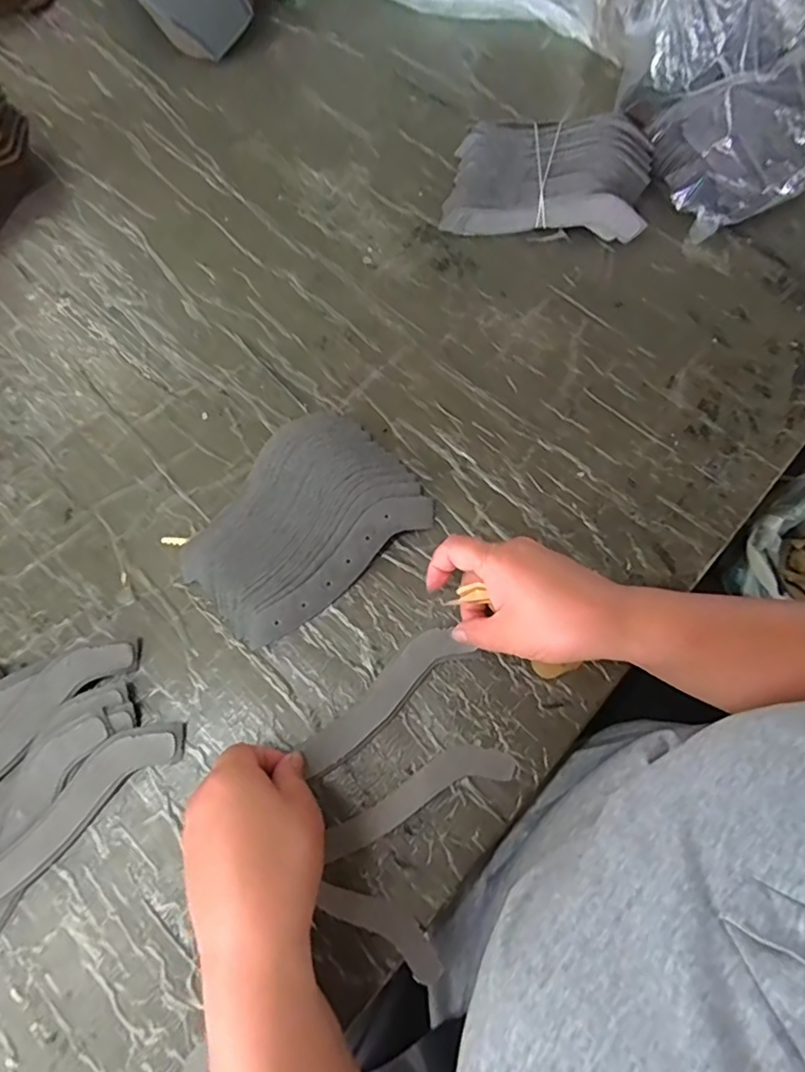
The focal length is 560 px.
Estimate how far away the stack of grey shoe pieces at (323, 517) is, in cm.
43.2
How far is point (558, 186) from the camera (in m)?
0.516
